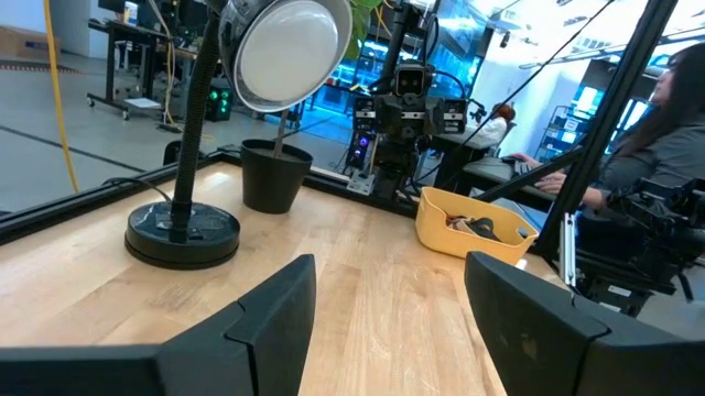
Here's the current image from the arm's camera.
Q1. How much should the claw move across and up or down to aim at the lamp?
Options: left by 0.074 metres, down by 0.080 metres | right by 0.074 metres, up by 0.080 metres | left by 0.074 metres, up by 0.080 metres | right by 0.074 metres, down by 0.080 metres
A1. left by 0.074 metres, up by 0.080 metres

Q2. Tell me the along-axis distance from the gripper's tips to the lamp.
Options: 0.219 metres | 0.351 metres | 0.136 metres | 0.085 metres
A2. 0.219 metres

